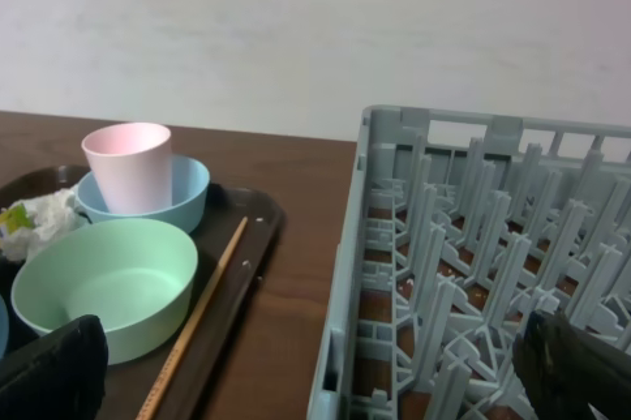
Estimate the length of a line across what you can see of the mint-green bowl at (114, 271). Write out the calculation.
Physical size ≈ 11.6 cm
Edges: (40, 253), (186, 312)
Apparent size = √((186 − 40)² + (312 − 253)²) = 157 px
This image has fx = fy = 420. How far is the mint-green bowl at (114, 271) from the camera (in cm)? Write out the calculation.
Distance = focal length × physical size ÷ apparent size = 420 × 11.6 ÷ 157 = 31.0 cm
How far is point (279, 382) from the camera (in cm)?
27.2
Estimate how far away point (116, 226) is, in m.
0.332
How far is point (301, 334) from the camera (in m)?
0.306
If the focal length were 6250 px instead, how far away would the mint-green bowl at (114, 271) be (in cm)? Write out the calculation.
Distance = focal length × physical size ÷ apparent size = 6250 × 11.6 ÷ 157 = 461.8 cm
